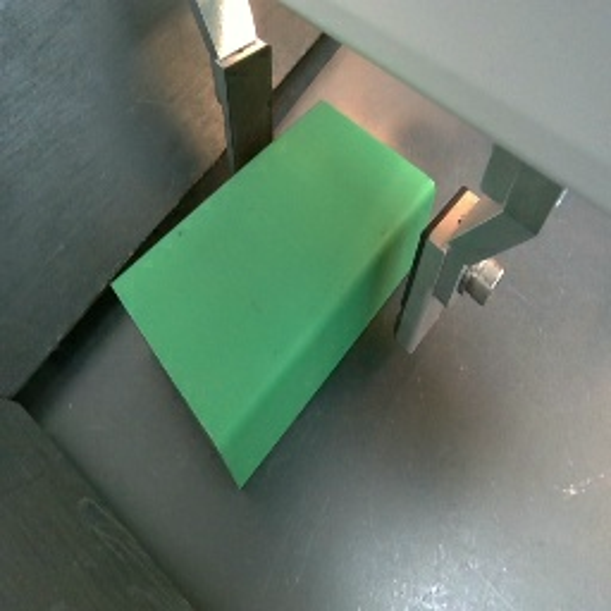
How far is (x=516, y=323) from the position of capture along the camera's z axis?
149 mm

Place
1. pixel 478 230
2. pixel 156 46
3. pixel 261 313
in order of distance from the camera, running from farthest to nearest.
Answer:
pixel 156 46, pixel 261 313, pixel 478 230

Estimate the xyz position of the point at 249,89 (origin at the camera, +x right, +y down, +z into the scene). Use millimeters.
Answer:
(-18, -61, 139)

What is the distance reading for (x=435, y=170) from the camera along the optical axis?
7.38 inches

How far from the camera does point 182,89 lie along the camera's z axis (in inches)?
6.83

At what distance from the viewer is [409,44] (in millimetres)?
62

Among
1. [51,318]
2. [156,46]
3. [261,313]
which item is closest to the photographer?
[261,313]

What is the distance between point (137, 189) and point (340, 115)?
89 millimetres

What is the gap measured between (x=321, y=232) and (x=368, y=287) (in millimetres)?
21

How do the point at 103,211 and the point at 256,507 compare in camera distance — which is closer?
the point at 256,507

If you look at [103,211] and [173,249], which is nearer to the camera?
[173,249]

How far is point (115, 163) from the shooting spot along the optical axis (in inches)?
6.10

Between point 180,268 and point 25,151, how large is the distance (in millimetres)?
74

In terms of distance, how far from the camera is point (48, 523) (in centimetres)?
10.3

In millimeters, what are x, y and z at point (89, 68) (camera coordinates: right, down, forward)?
(-86, -74, 151)

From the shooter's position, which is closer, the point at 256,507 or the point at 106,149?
the point at 256,507

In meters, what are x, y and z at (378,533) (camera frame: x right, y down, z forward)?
(0.025, 0.054, 0.118)

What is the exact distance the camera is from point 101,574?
3.90 inches

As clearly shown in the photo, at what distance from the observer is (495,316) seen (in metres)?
0.150

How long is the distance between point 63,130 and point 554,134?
162 millimetres

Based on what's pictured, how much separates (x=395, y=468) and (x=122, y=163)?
0.141 meters

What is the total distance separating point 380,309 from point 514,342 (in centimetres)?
5.2

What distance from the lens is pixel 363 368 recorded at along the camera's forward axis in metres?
0.143
